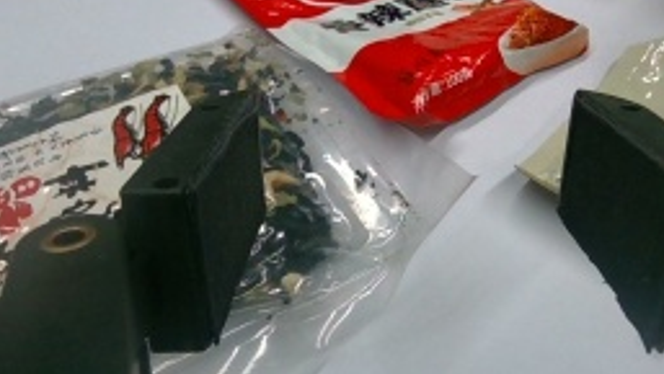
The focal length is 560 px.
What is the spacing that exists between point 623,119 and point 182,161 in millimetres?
71

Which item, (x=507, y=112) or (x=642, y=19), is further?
(x=642, y=19)

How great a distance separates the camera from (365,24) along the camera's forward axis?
0.313 metres

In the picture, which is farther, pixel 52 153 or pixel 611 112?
pixel 52 153

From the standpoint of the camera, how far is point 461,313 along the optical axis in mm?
205

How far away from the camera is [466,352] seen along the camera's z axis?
19.6cm

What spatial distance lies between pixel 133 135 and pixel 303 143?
0.070 meters

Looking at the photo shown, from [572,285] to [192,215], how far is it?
0.178 meters

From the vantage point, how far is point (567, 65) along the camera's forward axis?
299 mm

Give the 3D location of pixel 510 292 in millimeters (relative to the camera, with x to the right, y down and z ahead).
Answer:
(68, 40, 210)

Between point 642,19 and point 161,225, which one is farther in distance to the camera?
point 642,19

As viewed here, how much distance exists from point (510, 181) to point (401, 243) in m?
0.061

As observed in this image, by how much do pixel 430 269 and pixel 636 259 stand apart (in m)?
0.137

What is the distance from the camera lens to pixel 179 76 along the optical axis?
0.889ft

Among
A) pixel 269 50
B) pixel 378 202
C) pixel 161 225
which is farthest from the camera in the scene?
pixel 269 50

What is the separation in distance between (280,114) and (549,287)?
134 millimetres

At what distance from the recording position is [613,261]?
0.293 feet

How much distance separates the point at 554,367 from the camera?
7.50 inches

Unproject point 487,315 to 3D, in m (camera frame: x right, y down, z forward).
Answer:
(0.057, 0.047, 0.204)

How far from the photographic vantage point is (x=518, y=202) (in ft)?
0.780

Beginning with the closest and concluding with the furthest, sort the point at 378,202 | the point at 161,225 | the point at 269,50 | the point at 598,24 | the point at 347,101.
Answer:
the point at 161,225
the point at 378,202
the point at 347,101
the point at 269,50
the point at 598,24

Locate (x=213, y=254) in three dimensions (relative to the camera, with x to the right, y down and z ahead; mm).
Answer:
(-17, 10, 84)

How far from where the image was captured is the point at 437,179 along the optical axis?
24.6 cm
